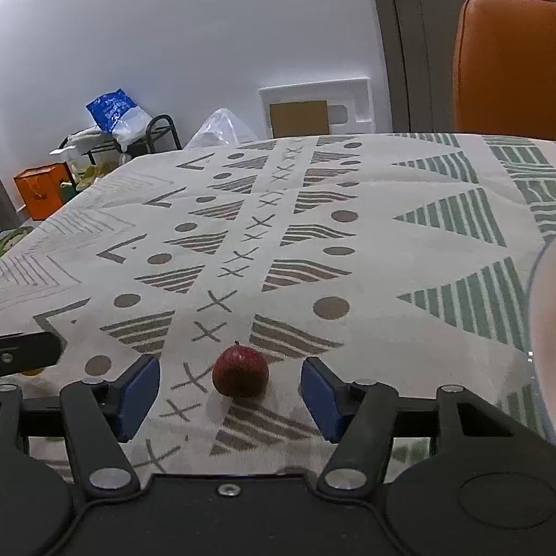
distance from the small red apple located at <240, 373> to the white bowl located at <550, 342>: 13 centimetres
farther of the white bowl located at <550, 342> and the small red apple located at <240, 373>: the small red apple
